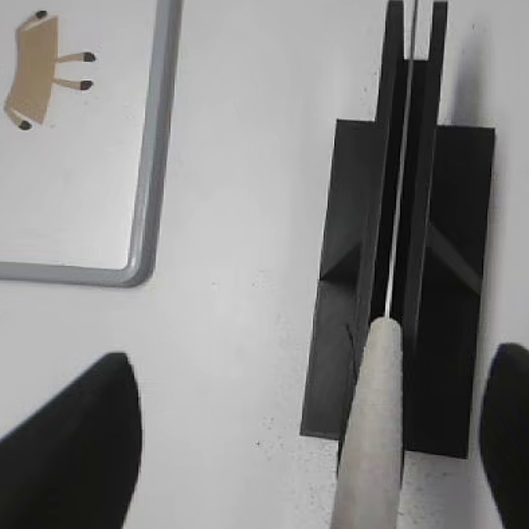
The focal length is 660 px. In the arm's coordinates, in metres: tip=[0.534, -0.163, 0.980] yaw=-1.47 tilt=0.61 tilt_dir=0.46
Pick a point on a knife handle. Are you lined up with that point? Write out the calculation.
Knife handle: at (377, 463)
Where the gripper would land if lowered straight down: (364, 388)
Error right in the picture ≈ 0.004 m
Error up in the picture ≈ -0.020 m
Picture right, in the arm's axes = (cos(yaw), sin(yaw)) = (cos(-1.47), sin(-1.47)) = (0.101, -0.995)
Picture up, in the arm's axes = (-sin(yaw), cos(yaw)) = (0.995, 0.101)
Move = error right × picture right + error up × picture up = 0.004 × (0.101, -0.995) + (-0.020) × (0.995, 0.101) = (-0.019, -0.006) m
New position = tip + move = (0.534, -0.163) + (-0.019, -0.006) = (0.515, -0.169) m
Length of the move = √((-0.019)² + (-0.006)²) = 0.01992 m
Lined up (within 0.02 m)? 0.01992 < 0.02, so yes
